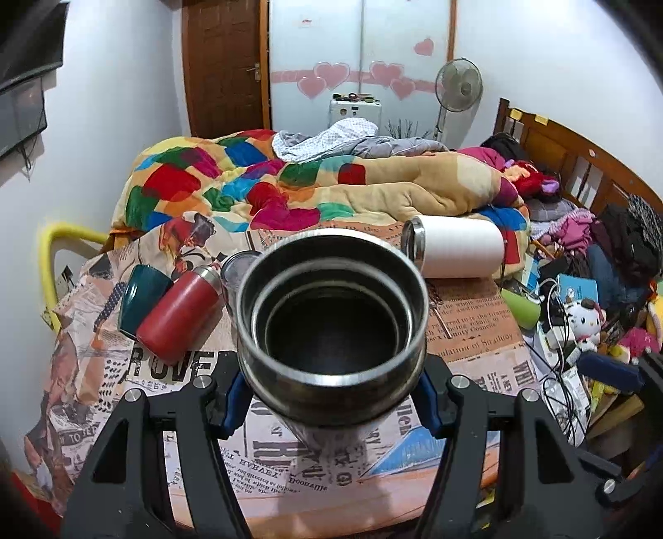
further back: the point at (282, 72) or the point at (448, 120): The point at (448, 120)
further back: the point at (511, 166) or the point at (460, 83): The point at (460, 83)
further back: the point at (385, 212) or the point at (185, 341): The point at (385, 212)
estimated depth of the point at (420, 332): 2.5in
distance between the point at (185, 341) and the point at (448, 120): 94.8in
